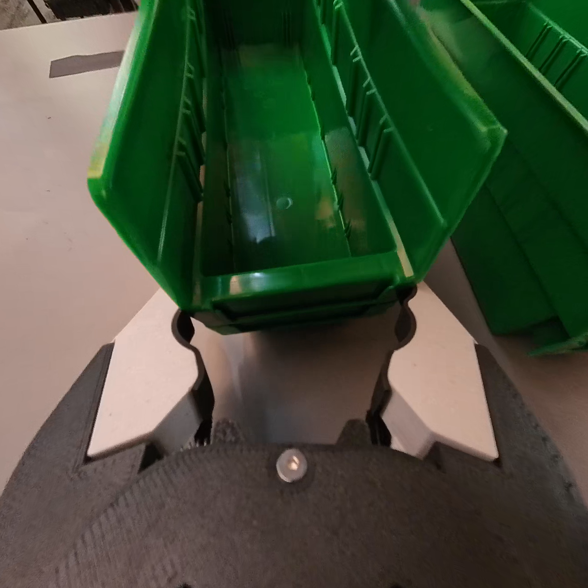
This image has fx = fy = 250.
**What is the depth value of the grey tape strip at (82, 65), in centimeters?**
33.8 cm.

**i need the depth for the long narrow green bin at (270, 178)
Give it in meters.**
0.181 m.

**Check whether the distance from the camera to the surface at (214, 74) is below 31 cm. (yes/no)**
Yes.

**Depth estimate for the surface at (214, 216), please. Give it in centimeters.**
13.5 cm.

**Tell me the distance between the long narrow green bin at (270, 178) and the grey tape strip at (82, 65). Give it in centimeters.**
38.8 cm.

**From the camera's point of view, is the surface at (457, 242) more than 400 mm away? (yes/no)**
No.

